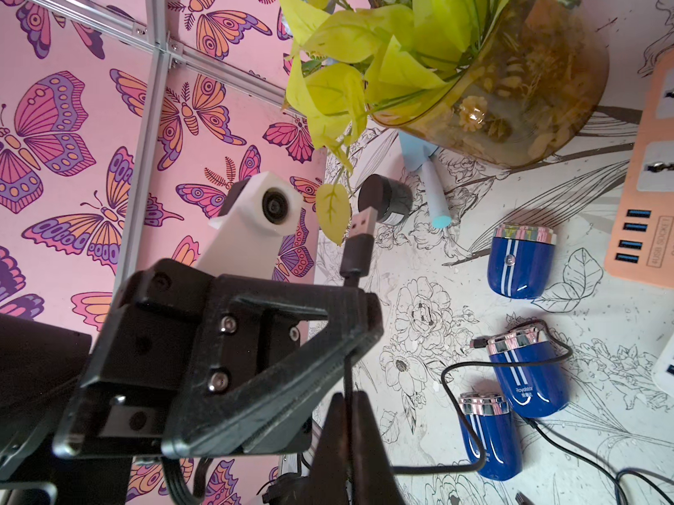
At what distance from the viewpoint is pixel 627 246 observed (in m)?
0.203

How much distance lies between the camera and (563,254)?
0.262 meters

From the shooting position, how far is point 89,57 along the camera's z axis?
58.4 cm

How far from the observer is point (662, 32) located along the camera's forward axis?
0.218m

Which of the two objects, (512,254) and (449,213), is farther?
(449,213)

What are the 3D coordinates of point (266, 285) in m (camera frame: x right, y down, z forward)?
(-0.030, 0.013, 0.125)

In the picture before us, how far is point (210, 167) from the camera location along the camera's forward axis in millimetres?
695

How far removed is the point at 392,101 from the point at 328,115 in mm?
61

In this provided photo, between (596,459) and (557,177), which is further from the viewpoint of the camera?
(557,177)

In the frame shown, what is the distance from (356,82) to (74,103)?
26.56 inches

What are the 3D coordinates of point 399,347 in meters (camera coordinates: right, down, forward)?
(0.097, 0.136, 0.438)

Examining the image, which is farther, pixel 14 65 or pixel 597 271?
pixel 14 65

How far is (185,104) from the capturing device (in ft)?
2.194

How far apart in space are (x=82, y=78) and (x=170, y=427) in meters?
0.752

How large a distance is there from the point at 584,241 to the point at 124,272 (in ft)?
2.428

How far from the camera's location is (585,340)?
24.1 cm

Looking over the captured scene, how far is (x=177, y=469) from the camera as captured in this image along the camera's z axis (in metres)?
0.137

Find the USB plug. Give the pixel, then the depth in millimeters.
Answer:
[362, 227], 117 millimeters
